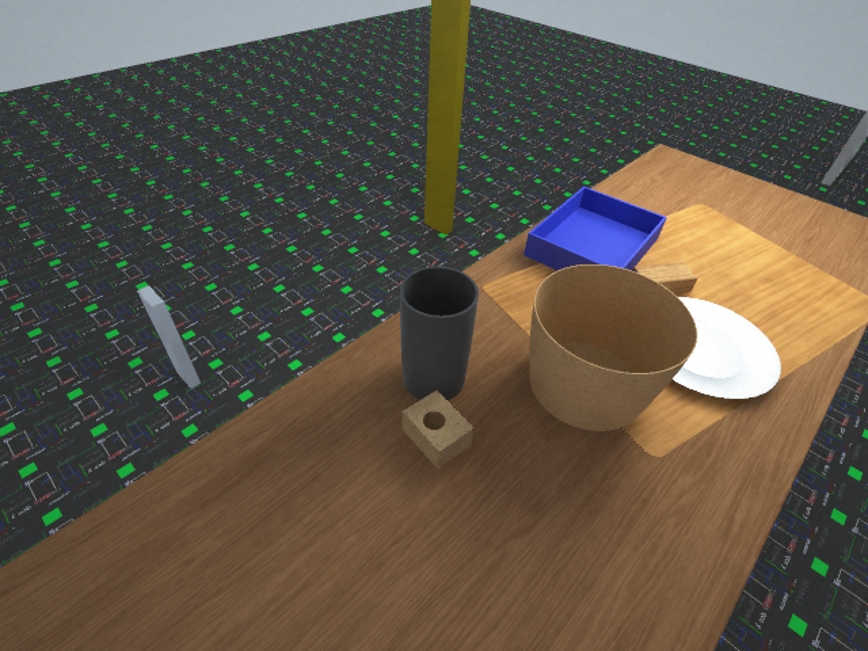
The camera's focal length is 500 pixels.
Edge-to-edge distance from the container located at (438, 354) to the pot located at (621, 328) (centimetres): 7.3
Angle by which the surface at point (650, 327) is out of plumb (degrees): 8
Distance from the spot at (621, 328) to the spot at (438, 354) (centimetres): 30.2
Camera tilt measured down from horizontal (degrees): 44
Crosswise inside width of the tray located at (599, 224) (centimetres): 16.8
